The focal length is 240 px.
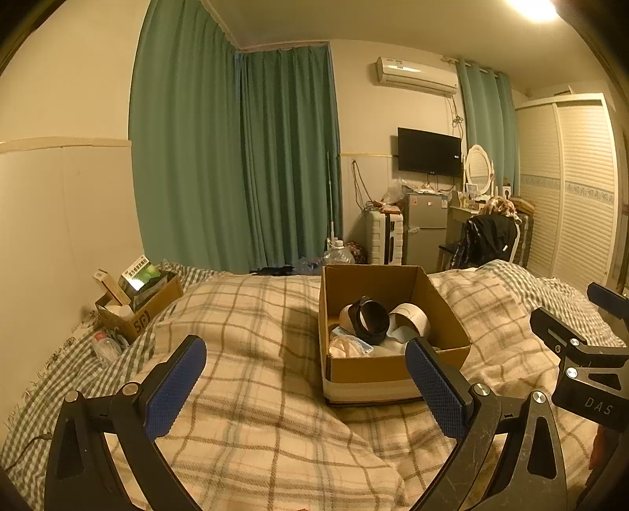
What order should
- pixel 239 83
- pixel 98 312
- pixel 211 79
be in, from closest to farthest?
pixel 98 312
pixel 211 79
pixel 239 83

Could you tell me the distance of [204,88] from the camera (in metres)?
1.186

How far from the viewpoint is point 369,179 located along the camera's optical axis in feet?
7.085

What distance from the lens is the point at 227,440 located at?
187 mm

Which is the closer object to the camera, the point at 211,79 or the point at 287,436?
the point at 287,436

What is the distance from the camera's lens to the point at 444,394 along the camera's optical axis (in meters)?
0.068

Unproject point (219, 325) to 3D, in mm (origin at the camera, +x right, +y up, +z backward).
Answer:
(-128, -85, -342)

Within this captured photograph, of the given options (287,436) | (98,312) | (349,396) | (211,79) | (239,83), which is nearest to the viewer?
(287,436)

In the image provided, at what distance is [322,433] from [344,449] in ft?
0.112

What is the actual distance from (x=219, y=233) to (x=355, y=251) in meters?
1.149

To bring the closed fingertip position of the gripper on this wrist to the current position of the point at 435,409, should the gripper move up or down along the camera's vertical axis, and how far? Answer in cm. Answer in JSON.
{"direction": "down", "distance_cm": 1.9}

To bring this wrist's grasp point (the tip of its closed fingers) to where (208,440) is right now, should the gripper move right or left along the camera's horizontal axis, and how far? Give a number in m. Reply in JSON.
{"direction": "left", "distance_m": 0.096}

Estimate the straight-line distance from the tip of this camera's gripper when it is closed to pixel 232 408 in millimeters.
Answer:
166

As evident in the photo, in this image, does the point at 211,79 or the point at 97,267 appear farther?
the point at 211,79

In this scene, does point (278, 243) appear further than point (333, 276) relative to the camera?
Yes

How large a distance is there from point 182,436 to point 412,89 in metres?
2.840

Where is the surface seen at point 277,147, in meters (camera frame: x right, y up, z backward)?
(-0.269, 1.185, -2.139)

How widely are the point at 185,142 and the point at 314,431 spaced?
1408 millimetres

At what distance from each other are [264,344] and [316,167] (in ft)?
7.083

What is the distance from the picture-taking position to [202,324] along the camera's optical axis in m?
0.340

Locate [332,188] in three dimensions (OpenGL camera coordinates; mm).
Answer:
(262, 781, -2253)

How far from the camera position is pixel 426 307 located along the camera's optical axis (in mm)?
379

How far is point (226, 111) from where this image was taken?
1599 mm

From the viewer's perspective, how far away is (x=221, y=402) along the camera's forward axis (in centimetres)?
22.2

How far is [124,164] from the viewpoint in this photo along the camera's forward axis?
616mm

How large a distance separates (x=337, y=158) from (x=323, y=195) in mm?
390

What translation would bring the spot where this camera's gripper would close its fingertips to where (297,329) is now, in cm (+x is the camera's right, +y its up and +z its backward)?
(-1.3, -6.8, -27.6)
